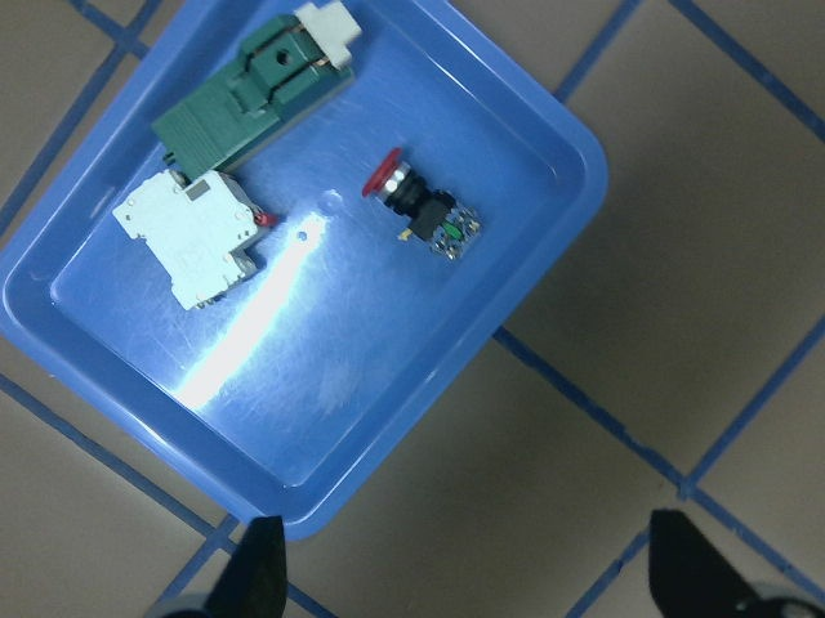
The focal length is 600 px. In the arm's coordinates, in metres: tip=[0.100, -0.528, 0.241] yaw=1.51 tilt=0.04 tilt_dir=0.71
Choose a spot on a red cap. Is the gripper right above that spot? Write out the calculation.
Red cap: pixel (388, 166)
Where the gripper would land: (424, 348)
Offset right in the picture: about -0.021 m
Offset up in the picture: about 0.116 m
Picture right, in the arm's axes = (cos(yaw), sin(yaw)) = (cos(1.51), sin(1.51)) = (0.061, 0.998)
Picture up, in the arm's axes = (-sin(yaw), cos(yaw)) = (-0.998, 0.061)
Move = offset right * picture right + offset up * picture up = -0.021 * (0.061, 0.998) + 0.116 * (-0.998, 0.061) = (-0.117, -0.014) m
Goal = tip + move = (0.100, -0.528) + (-0.117, -0.014) = (-0.017, -0.542) m
Distance to move = sqrt((-0.117)^2 + (-0.014)^2) = 0.118 m
Lined up (within 0.02 m)? 0.118 >= 0.02, so no
